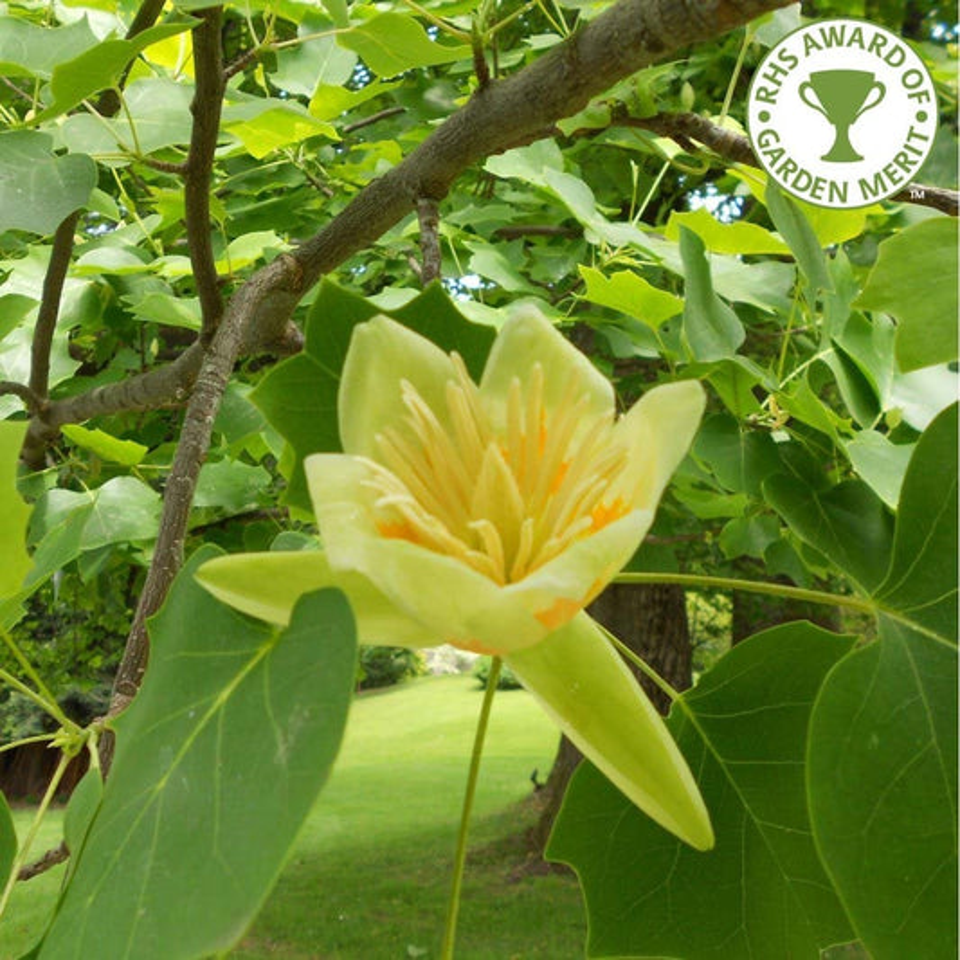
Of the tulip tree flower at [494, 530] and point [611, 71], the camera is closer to the tulip tree flower at [494, 530].
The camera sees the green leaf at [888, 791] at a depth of 9.5 inches.
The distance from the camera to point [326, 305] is 10.7 inches.
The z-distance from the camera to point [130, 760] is 9.6 inches.
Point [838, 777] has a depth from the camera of 9.4 inches.
